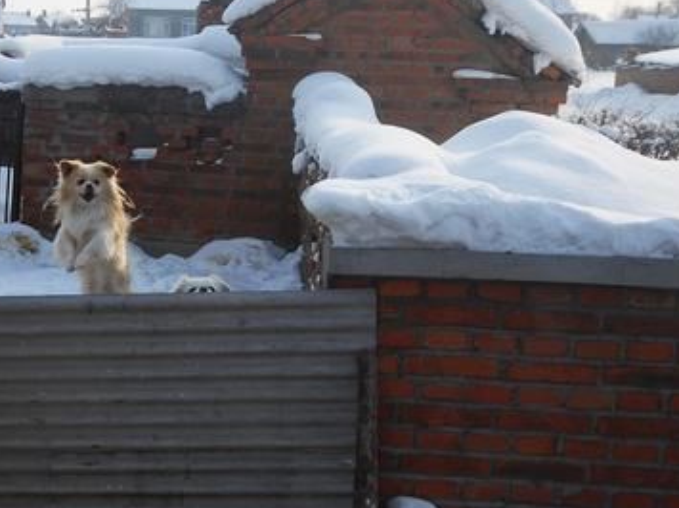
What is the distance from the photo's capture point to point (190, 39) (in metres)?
11.6

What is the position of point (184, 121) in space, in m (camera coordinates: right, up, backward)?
(-1.56, 1.34, -9.85)

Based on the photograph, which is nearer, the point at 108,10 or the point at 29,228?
the point at 29,228

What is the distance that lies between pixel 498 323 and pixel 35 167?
771cm

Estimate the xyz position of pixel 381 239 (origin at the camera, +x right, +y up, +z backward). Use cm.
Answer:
(14, 5, -348)

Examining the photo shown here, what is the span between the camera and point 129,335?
3448 millimetres

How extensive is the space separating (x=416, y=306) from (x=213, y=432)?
0.85 meters

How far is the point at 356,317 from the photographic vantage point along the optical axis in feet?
11.4

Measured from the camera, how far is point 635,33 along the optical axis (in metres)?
69.6

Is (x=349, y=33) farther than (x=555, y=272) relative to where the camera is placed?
Yes

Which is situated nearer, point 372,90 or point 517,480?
point 517,480

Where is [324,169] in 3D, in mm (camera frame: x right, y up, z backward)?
(-79, 421, -4921)

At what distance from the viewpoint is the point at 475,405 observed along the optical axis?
3.58 m

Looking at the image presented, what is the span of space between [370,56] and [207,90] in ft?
5.38

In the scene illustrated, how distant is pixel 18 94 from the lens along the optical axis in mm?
11124

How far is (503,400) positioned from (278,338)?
840 mm

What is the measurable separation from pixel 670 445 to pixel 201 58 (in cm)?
743

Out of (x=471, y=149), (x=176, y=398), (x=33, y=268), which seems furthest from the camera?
(x=33, y=268)

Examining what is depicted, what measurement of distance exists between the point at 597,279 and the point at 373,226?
0.78m

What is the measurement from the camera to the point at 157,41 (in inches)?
497

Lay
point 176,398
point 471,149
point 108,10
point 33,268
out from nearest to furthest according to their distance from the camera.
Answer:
1. point 176,398
2. point 471,149
3. point 33,268
4. point 108,10

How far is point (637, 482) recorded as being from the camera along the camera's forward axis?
360 centimetres

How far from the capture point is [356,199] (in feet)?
11.3
